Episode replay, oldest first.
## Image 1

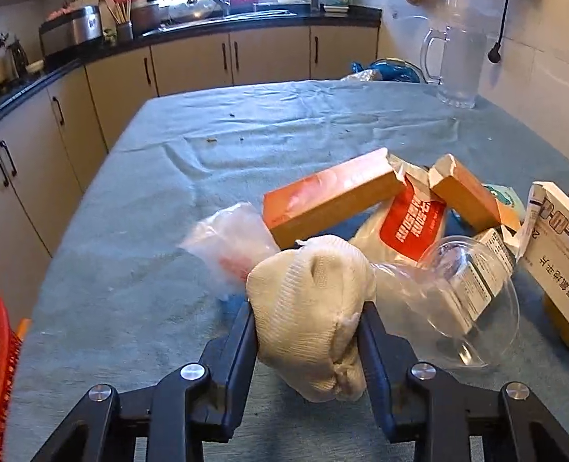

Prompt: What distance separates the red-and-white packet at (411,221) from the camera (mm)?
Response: 208 mm

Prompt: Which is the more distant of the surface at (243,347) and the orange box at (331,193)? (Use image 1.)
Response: the orange box at (331,193)

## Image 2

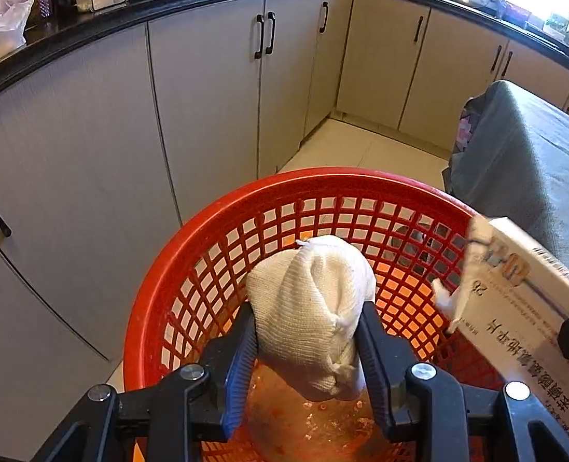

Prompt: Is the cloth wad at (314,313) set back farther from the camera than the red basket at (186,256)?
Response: no

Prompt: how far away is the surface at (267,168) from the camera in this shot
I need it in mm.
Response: 1186 mm

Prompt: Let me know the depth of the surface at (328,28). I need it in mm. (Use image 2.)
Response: 1070 mm

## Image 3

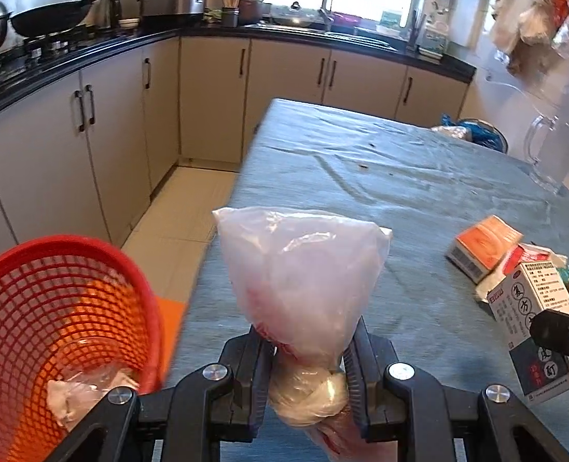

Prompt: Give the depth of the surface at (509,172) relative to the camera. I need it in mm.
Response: 508 mm

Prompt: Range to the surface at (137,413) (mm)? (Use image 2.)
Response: 66 mm

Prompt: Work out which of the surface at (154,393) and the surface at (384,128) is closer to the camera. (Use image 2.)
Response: the surface at (154,393)

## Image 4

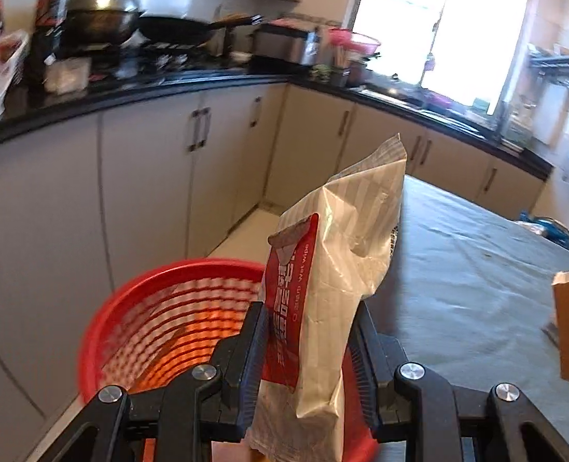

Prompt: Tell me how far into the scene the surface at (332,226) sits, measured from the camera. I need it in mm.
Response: 106 mm

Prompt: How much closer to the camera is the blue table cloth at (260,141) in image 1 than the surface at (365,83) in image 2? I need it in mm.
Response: 1049 mm

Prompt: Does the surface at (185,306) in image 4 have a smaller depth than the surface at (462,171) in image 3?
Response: yes

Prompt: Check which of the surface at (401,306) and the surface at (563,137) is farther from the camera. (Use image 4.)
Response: the surface at (563,137)

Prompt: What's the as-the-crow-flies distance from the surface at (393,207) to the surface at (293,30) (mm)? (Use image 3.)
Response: 1370 mm

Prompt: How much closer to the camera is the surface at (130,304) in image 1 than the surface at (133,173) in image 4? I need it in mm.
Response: 506 mm

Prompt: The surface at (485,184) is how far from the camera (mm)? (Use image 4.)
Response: 1347 mm

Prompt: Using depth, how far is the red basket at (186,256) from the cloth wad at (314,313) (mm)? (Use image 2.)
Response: 75 mm

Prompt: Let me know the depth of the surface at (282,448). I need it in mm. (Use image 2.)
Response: 216 mm

